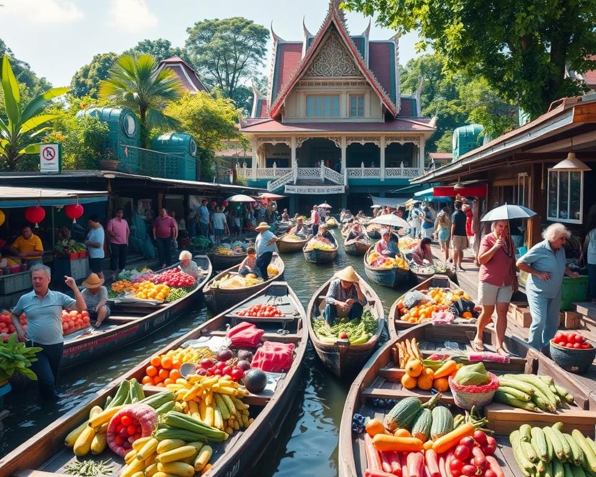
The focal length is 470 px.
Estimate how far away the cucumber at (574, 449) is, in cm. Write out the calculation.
Endpoints: (569, 434), (579, 465)
Actual size ≈ 23.9 cm
Size in pixels = √((579 - 569)² + (465 - 434)²) = 33 px
Depth = focal length × actual size / size in pixels = 470 × 23.9 / 33 = 340.4 cm
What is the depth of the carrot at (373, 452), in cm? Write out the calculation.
Endpoints: (366, 433), (372, 470)
Actual size ≈ 29.7 cm
Size in pixels = √((372 - 366)² + (470 - 433)²) = 37 px
Depth = focal length × actual size / size in pixels = 470 × 29.7 / 37 = 377.3 cm
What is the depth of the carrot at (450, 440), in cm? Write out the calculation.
Endpoints: (433, 450), (474, 426)
Actual size ≈ 38.6 cm
Size in pixels = √((474 - 433)² + (450 - 426)²) = 48 px
Depth = focal length × actual size / size in pixels = 470 × 38.6 / 48 = 378.0 cm
